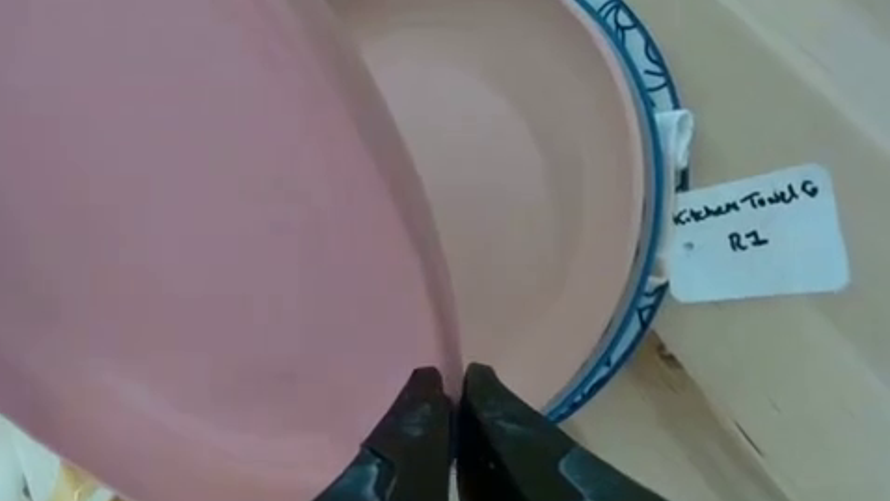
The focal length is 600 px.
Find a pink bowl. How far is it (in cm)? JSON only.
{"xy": [509, 172], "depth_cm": 23.3}
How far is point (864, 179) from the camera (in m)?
0.192
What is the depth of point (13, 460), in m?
0.438
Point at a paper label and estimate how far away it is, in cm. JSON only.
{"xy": [756, 237], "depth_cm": 18.1}
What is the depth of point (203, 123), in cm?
12.6
